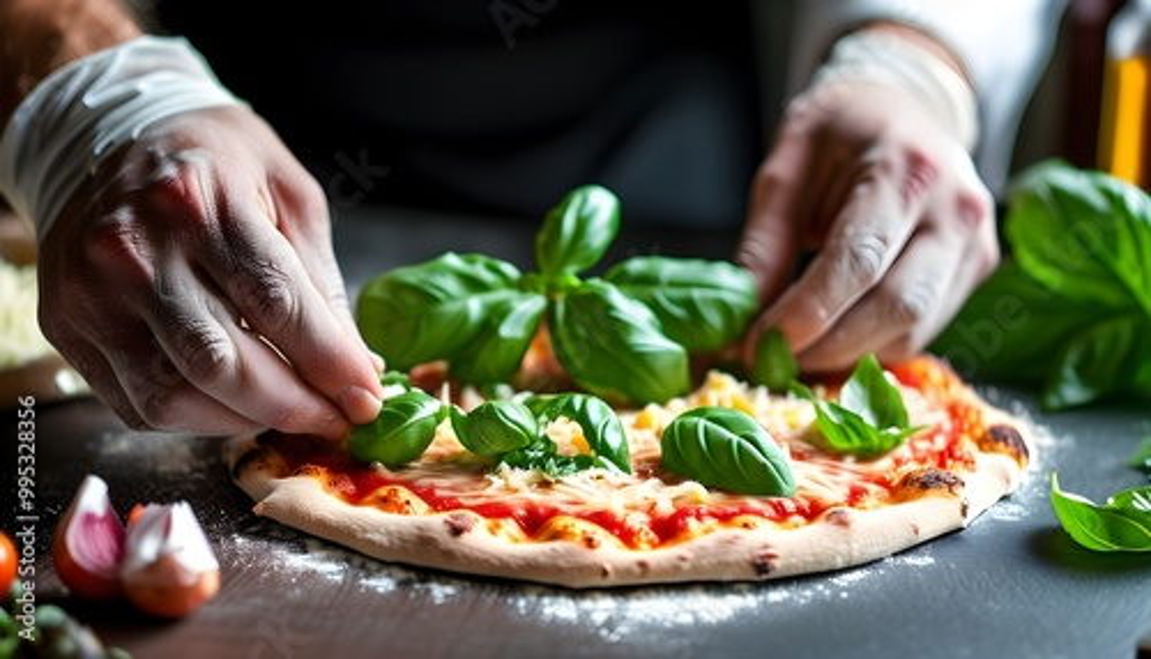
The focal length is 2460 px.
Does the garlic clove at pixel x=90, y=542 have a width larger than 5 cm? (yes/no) No
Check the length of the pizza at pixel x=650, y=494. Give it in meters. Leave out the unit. 0.281
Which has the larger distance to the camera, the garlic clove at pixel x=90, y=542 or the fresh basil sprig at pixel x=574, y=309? fresh basil sprig
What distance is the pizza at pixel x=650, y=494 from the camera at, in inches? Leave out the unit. 35.4
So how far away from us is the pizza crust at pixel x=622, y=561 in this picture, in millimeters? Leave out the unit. 852
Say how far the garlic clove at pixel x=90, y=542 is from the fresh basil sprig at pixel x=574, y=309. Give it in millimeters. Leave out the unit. 242
